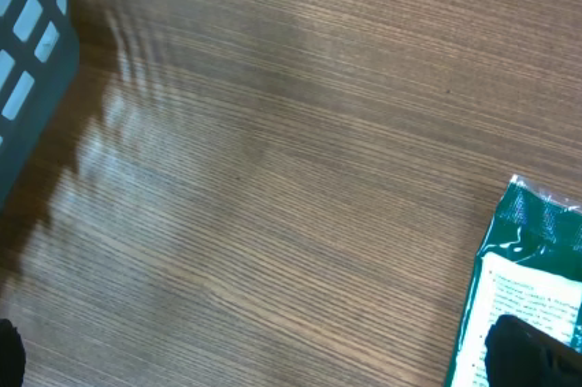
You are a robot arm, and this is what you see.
Find: distance between gripper tips and the green packet at x=581, y=272. -> 8.7 inches.
